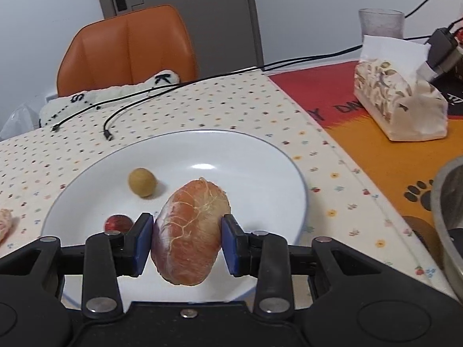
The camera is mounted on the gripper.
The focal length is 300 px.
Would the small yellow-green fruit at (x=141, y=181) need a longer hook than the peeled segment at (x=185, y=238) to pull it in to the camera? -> Yes
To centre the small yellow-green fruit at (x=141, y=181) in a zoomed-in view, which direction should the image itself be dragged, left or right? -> Right
